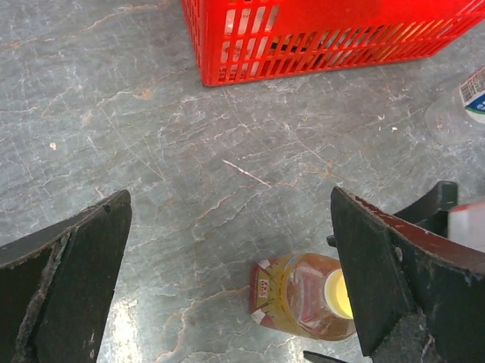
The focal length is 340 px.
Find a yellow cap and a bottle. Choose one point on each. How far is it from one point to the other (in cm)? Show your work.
Yellow cap: at (336, 288), depth ≈ 21.2 cm
Bottle: at (470, 110), depth ≈ 42.6 cm
Offset in the image plane ≈ 26.9 cm
Depth offset = 42.6 - 21.2 = 21.4 cm
Total distance = sqrt(offset in the image plane^2 + depth offset^2) = sqrt(26.9^2 + 21.4^2) = 34.4 cm
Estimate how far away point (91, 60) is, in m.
0.454
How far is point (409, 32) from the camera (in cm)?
44.3
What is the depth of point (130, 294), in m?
0.355
